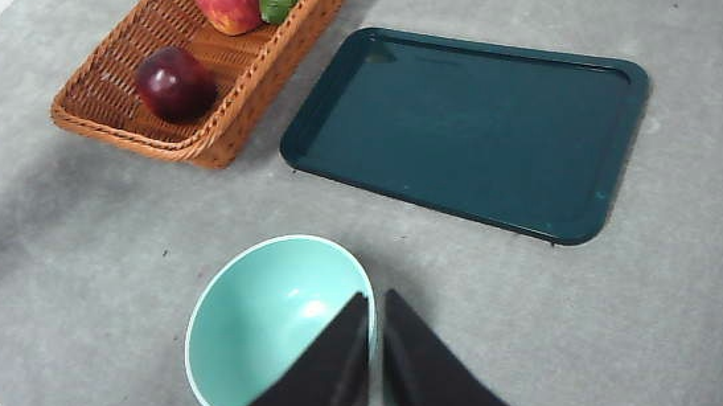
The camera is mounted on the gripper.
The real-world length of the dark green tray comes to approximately 26.6 centimeters.
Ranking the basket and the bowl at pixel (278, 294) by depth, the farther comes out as the basket.
